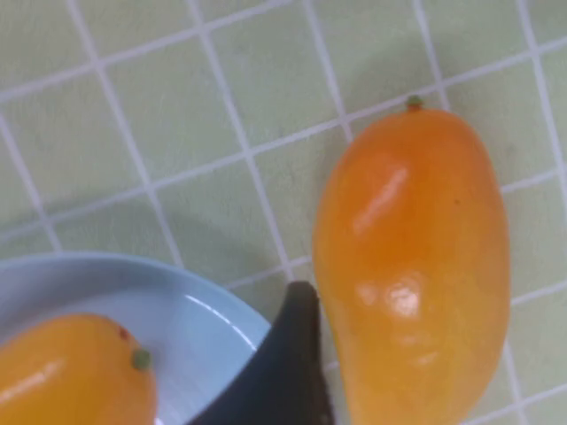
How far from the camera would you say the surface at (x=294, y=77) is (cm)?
about 20.9 centimeters
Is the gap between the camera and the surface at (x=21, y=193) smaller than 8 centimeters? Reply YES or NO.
NO
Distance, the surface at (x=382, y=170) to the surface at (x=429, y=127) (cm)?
about 2.1 centimeters
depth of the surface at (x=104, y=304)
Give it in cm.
about 21.1 centimeters
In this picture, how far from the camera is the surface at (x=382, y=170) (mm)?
about 167 millimeters
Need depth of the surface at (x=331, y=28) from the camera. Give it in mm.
about 207 millimeters
